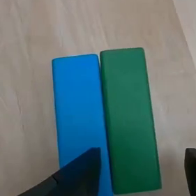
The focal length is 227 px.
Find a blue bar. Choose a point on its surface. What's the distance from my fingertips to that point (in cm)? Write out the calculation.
Where the fingertips would meet: pixel (143, 155), depth ~ 10.9 cm
Blue bar: pixel (79, 123), depth ~ 10.5 cm
Ahead = object depth - fingertip depth = 10.5 - 10.9 = -0.4 cm
Right of the fingertips ~ -3.0 cm
Down from the fingertips ~ -1.6 cm
Distance = sqrt(ahead**2 + right**2 + down**2) = sqrt((-0.4)**2 + (-3.0)**2 + (-1.6)**2) = 3.4 cm
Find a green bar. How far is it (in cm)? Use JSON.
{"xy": [130, 120], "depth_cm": 10.6}
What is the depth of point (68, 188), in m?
0.066
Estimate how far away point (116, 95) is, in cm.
10.8
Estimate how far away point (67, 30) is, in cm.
13.1
